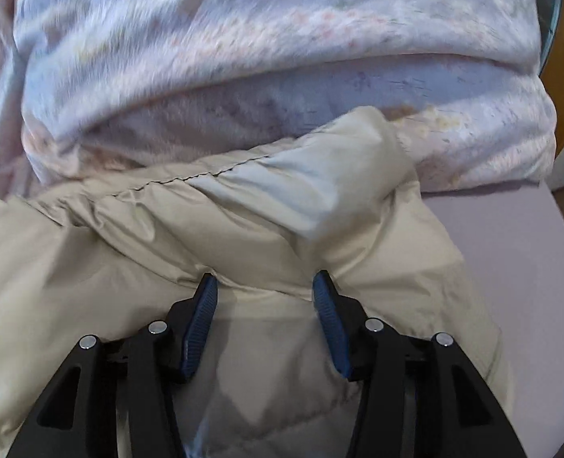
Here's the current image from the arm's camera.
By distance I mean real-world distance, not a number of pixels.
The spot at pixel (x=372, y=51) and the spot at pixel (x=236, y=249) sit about 12.5 centimetres from each other.
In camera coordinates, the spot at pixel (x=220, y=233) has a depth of 10.9 centimetres.
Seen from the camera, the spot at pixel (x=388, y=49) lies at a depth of 9.9 centimetres.
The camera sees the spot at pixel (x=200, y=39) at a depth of 9.5 centimetres.
